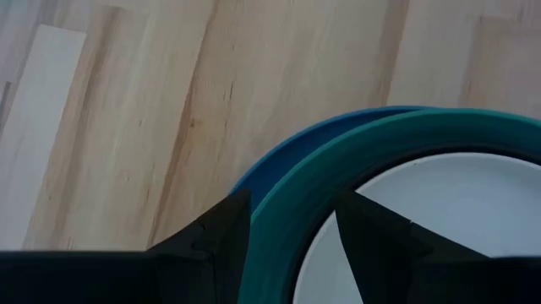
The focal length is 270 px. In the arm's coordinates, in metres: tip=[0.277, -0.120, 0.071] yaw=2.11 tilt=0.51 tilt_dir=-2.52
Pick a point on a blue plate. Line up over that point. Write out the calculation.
Blue plate: pixel (282, 157)
Where the gripper would land: (294, 201)
Error right in the image ~ -0.007 m
Error up in the image ~ 0.027 m
Image right, in the arm's axes = (cos(yaw), sin(yaw)) = (cos(2.11), sin(2.11)) = (-0.513, 0.858)
Image up, in the arm's axes = (-sin(yaw), cos(yaw)) = (-0.858, -0.513)
Move = error right * image right + error up * image up = -0.007 * (-0.513, 0.858) + 0.027 * (-0.858, -0.513) = (-0.020, -0.020) m
Goal = tip + move = (0.277, -0.120) + (-0.020, -0.020) = (0.257, -0.140) m
Length of the move = sqrt((-0.020)**2 + (-0.020)**2) = 0.028 m
Lined up before moving (within 0.02 m)? 0.028 >= 0.02, so no
